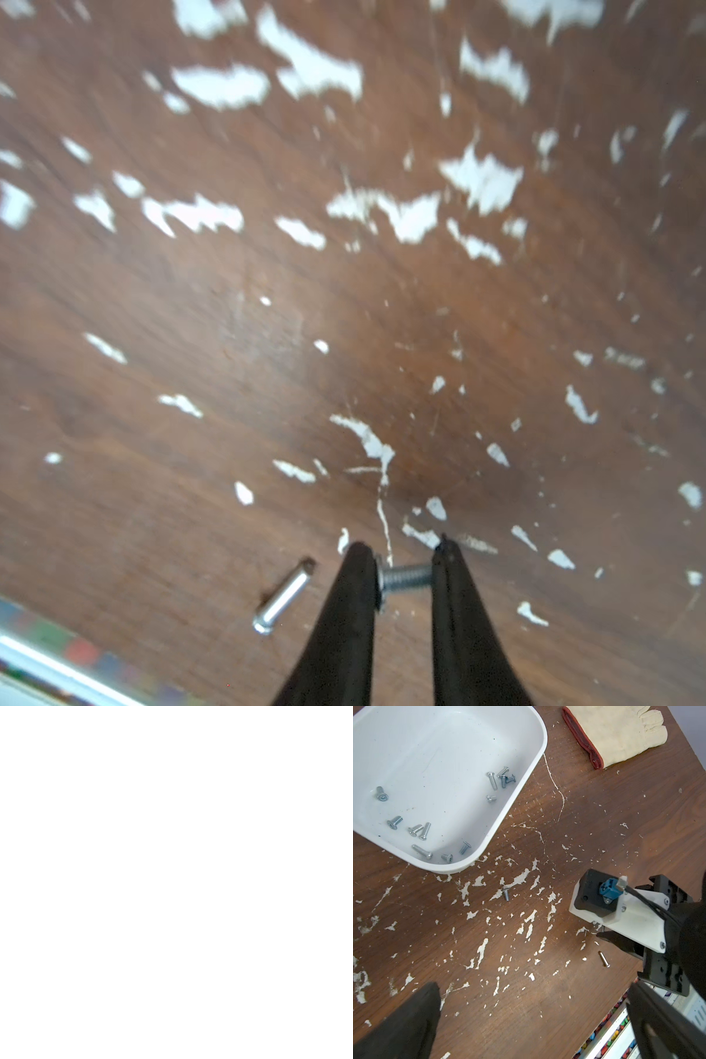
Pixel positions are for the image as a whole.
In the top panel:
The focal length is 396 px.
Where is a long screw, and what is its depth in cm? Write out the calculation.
Location: (285, 596)
Opposite edges: (256, 631), (310, 558)
Apparent size = √((310 − 256)² + (631 − 558)²) = 91 px
True size ≈ 2.5 cm
Distance = focal length × true size / apparent size = 396 × 2.5 / 91 = 10.9 cm
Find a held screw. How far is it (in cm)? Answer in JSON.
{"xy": [404, 577], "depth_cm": 11.3}
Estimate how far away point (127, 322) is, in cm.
9.5
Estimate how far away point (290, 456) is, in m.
0.104
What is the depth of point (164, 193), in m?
0.086
